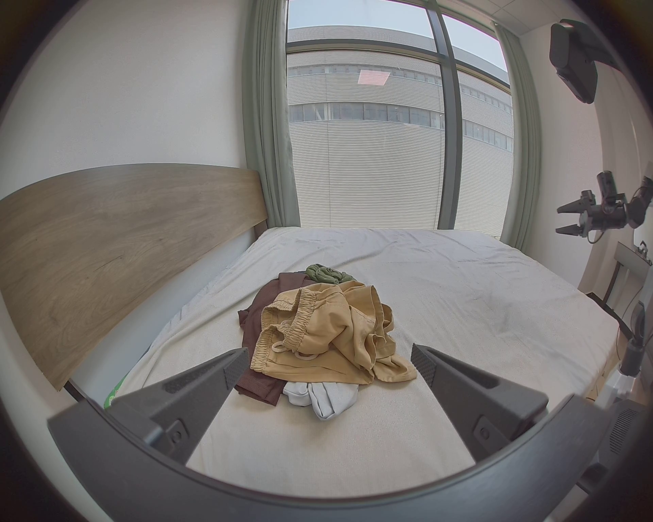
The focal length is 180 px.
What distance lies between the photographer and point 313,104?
1.123 m

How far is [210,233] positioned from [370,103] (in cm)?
150.5

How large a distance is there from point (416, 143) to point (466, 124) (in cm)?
55.2

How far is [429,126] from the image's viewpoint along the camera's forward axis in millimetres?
1153

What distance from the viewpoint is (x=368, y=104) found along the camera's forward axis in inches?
43.55

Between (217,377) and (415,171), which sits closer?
(217,377)

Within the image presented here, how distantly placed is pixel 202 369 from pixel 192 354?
42.9 cm

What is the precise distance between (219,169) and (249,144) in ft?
1.819

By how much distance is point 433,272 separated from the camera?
2.248 ft

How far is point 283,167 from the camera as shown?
1.180 metres

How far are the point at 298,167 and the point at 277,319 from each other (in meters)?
1.312

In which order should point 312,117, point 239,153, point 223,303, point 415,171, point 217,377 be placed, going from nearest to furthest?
point 217,377 < point 223,303 < point 239,153 < point 312,117 < point 415,171

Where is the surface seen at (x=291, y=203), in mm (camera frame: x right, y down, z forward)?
(-273, -454, 1329)

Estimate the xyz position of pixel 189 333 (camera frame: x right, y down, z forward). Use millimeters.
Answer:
(-379, 201, 390)

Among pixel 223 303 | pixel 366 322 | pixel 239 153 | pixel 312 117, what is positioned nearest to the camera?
pixel 366 322

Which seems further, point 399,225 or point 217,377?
point 399,225

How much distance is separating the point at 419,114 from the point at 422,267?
1.377m

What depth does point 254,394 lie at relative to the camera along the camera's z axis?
24.2 centimetres

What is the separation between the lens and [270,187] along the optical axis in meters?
1.258

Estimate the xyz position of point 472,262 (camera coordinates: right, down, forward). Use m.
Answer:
(0.754, 0.008, 0.753)

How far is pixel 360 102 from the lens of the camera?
3.629ft

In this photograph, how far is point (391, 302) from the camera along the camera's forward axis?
532 mm

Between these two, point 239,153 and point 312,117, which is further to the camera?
point 312,117
